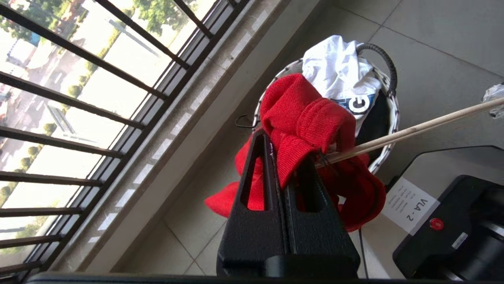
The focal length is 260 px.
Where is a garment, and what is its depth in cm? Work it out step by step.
Position in the image: (336, 71)
Opposite edges: (318, 43), (372, 106)
Span in pixels = sqrt((372 - 318)^2 + (106 - 43)^2) = 83 px
Real span: about 21.4 cm
Distance from the camera = focal length * real span / span in pixels = 260 * 21.4 / 83 = 67.0 cm
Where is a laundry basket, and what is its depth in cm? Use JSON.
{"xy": [389, 123], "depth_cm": 59.9}
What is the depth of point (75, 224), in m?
0.913
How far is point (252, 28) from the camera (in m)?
0.863
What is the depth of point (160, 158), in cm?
89.7
